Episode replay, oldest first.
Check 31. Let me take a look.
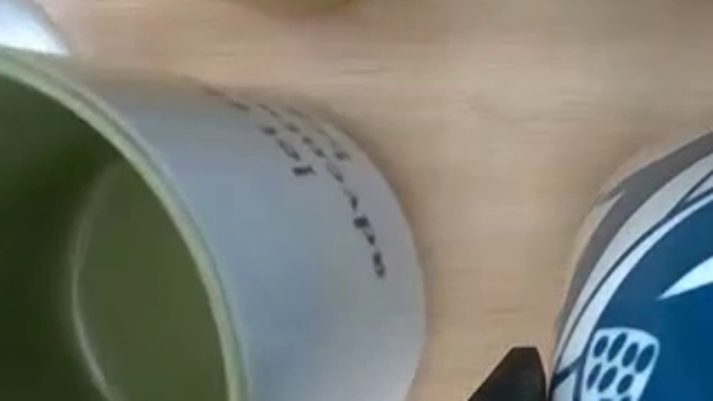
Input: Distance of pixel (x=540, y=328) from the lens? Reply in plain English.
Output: Pixel (x=540, y=328) is at a depth of 168 mm.
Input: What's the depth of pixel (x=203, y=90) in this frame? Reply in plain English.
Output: In camera coordinates, pixel (x=203, y=90) has a depth of 136 mm.
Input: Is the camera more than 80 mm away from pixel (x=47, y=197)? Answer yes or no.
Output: Yes
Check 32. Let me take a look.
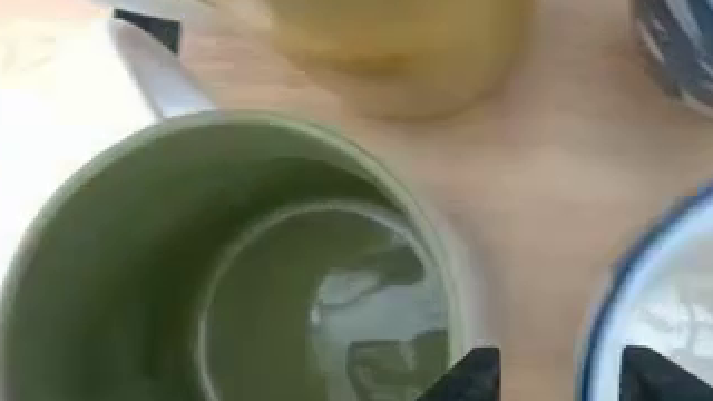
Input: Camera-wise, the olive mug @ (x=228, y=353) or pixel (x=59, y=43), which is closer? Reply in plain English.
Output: Of the olive mug @ (x=228, y=353) and pixel (x=59, y=43), the shallower in depth is the olive mug @ (x=228, y=353).
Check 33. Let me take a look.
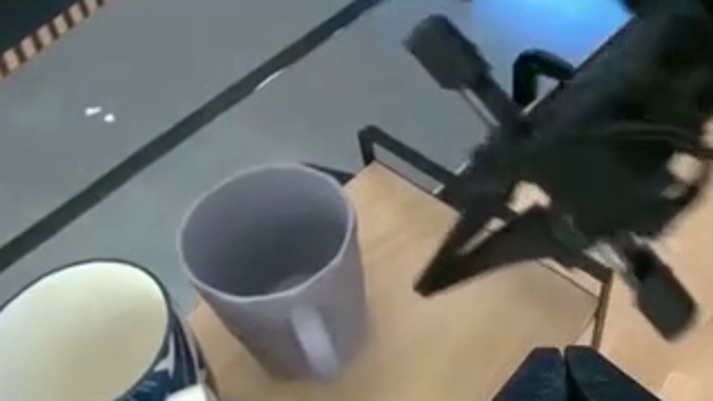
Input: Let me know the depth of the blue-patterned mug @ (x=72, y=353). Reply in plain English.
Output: From the look of it, the blue-patterned mug @ (x=72, y=353) is 334 mm from the camera.
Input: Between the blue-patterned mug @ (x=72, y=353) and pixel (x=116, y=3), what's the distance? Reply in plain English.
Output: The estimated distance from pixel (x=116, y=3) to the blue-patterned mug @ (x=72, y=353) is 2438 mm.
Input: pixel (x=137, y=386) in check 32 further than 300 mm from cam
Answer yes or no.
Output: No
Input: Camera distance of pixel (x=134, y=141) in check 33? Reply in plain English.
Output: The z-distance from the camera to pixel (x=134, y=141) in check 33 is 2115 mm.
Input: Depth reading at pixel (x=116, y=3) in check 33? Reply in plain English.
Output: Seen from the camera, pixel (x=116, y=3) in check 33 lies at a depth of 2578 mm.
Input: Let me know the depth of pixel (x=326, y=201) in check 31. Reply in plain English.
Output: The depth of pixel (x=326, y=201) in check 31 is 131 mm.
